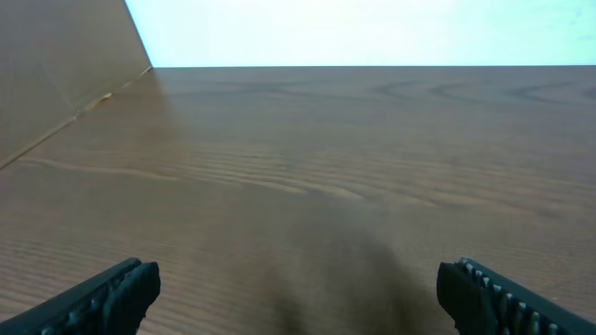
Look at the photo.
How far is the point at (47, 28) away from the point at (265, 215) in meters? Number only. -> 0.505
How far is the point at (276, 318) away from the point at (306, 268) in meters? Number only. -> 0.048
How far is the point at (573, 185) away from the point at (438, 55) in meters? Number only. -> 0.325
Does the camera see the point at (306, 268) at a greater distance than the point at (575, 25)? Write 1 for yes and 0 for no. -> 0
Estimate the camera's range to the point at (265, 215). (Unit: meters) Number only. -> 0.321
